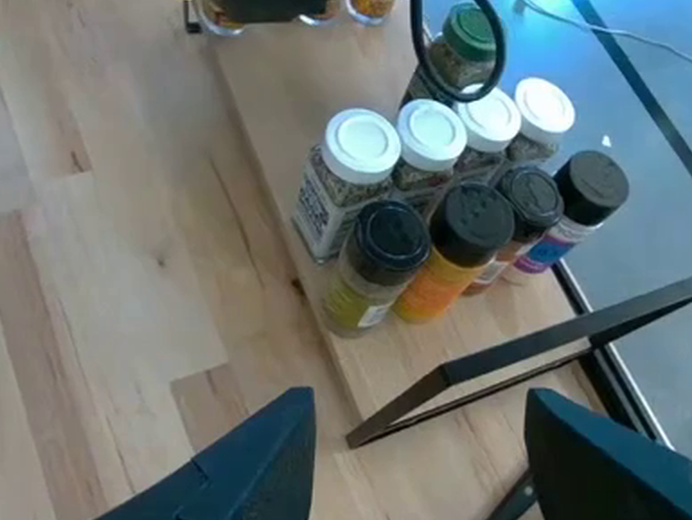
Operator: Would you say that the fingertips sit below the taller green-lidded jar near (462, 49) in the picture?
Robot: Yes.
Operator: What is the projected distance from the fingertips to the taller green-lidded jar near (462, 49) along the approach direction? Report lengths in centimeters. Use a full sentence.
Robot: The axial distance from the jaws to the taller green-lidded jar near (462, 49) is 33.9 centimeters.
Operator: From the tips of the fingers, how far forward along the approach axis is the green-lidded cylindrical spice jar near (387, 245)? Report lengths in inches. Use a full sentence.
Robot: Only counting the approach direction, the green-lidded cylindrical spice jar near (387, 245) is forward of the fingertip plane by 8.2 inches.
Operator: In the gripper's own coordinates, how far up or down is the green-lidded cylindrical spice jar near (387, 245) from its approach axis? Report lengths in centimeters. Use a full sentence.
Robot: The up/down offset of the green-lidded cylindrical spice jar near (387, 245) from the tool axis, in the gripper frame, is 2.1 centimeters down.
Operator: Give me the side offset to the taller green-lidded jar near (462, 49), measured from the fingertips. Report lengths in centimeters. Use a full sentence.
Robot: Lining my fingers up with the taller green-lidded jar near (462, 49) takes a sideways move of 5.3 centimeters right.
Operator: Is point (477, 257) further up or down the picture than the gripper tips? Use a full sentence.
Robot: Point (477, 257) is further up in the picture.
